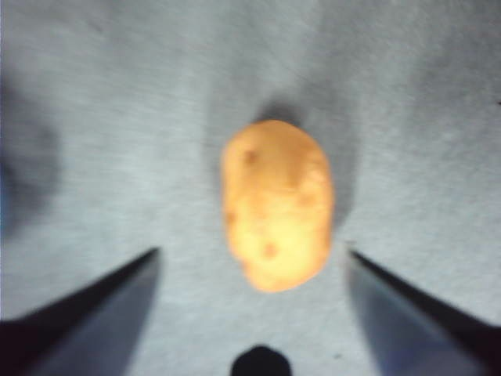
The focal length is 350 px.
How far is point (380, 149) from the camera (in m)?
0.218
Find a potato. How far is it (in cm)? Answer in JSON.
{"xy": [277, 204], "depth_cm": 16.9}
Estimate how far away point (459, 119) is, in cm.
20.8
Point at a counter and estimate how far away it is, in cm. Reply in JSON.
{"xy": [117, 117], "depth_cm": 23.9}
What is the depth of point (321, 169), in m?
0.179
